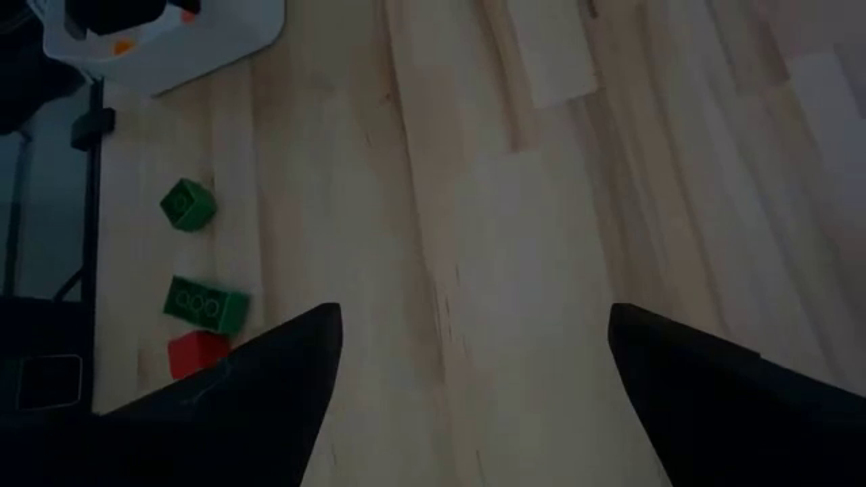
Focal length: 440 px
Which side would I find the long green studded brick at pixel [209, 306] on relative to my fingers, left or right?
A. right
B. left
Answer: B
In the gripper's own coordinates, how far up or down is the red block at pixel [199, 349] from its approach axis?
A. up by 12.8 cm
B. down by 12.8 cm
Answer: B
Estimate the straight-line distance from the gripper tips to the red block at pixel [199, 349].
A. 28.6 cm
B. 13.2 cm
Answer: A
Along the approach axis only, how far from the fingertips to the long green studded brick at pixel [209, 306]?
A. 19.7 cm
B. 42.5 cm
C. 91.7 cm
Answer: A
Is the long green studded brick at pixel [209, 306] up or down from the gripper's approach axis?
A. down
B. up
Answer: A
